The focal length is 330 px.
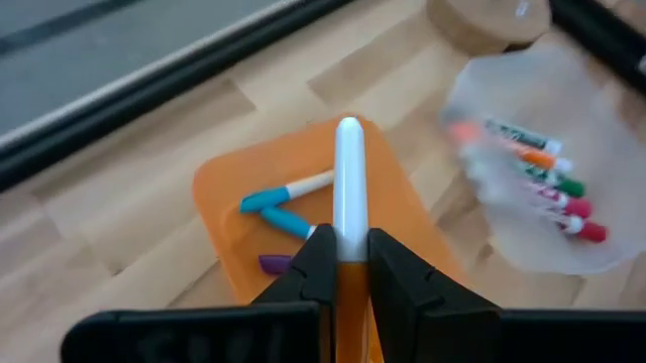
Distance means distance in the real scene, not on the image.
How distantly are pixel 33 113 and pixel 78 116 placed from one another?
3.3 cm

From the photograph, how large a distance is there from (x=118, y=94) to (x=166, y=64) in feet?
0.149

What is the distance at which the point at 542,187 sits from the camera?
29.5 centimetres

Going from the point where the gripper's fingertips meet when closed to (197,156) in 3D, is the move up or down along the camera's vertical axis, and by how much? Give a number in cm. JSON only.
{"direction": "up", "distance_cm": 4.1}

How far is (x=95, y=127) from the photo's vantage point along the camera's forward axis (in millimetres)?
238

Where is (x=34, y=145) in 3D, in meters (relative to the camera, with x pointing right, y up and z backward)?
(-0.202, 0.027, -0.224)

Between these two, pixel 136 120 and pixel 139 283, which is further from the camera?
pixel 136 120

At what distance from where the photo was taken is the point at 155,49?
0.916ft

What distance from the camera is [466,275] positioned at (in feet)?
0.860

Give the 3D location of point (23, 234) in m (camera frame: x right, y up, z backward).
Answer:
(-0.198, -0.033, -0.212)

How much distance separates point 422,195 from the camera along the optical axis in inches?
11.14

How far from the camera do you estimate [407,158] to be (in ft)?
0.967

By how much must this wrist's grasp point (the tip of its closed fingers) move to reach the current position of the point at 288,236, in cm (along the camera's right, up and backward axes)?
(-3.8, -2.0, -13.5)

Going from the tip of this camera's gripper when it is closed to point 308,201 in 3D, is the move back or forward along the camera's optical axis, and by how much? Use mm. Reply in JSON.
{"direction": "forward", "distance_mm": 150}

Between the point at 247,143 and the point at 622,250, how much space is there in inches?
13.86

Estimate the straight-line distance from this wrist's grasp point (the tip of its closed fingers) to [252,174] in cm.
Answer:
16.7

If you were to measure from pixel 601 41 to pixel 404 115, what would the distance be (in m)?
0.302

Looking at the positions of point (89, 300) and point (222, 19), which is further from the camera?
point (222, 19)

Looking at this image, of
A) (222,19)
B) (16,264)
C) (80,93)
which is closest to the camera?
(16,264)

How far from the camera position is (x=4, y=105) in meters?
0.238

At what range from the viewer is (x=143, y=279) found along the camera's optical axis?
0.215 metres

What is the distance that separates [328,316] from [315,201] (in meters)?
0.199

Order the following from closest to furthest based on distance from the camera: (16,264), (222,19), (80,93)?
(16,264) < (80,93) < (222,19)

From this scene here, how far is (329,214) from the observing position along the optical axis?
259mm

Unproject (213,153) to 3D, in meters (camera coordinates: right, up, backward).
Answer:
(-0.090, 0.025, -0.260)

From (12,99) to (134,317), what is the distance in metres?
0.306
